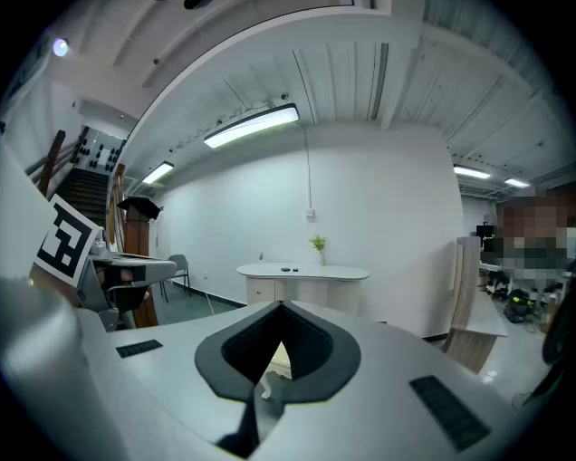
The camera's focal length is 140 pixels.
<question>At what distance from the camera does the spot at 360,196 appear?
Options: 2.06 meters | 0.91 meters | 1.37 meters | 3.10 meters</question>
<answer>1.37 meters</answer>
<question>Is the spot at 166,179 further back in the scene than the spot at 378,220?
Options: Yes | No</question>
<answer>Yes</answer>
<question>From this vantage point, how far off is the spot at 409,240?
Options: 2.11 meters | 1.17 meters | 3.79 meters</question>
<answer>1.17 meters</answer>
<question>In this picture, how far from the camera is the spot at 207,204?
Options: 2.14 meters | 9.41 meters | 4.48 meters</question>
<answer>2.14 meters</answer>
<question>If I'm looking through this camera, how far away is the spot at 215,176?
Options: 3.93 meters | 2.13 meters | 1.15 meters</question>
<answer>2.13 meters</answer>
